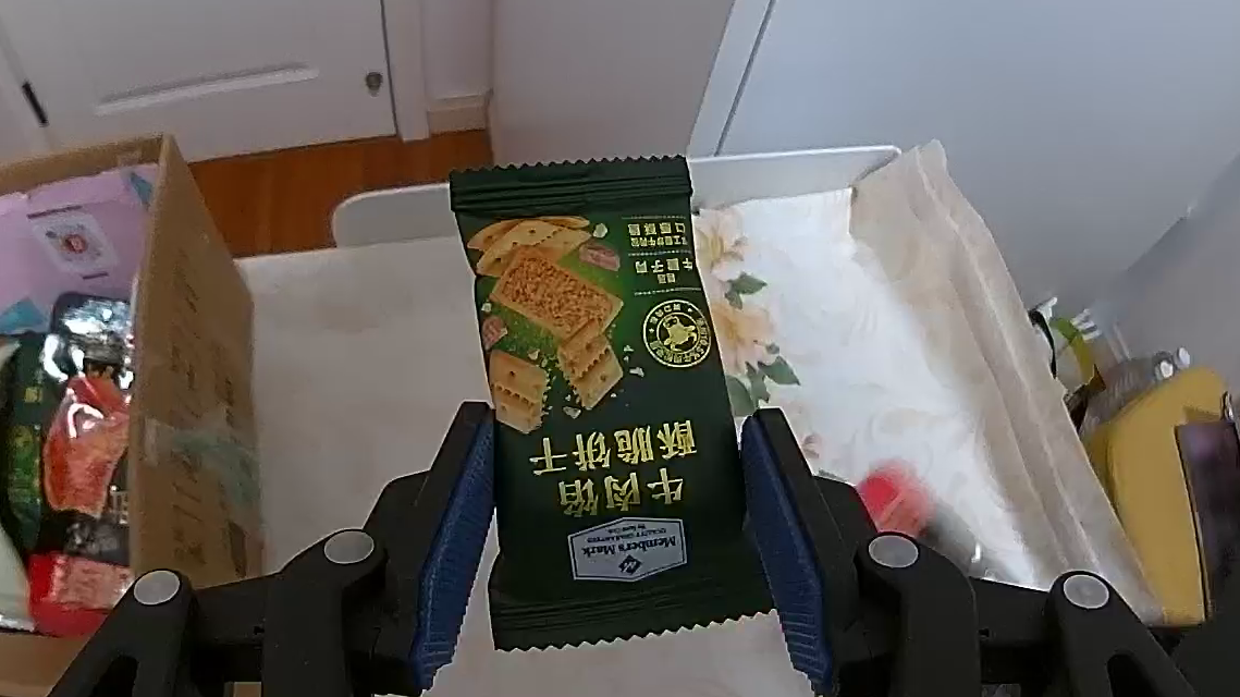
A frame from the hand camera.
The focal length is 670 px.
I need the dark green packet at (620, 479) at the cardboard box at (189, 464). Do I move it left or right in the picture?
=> left
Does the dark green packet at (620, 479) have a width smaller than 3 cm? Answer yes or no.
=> no
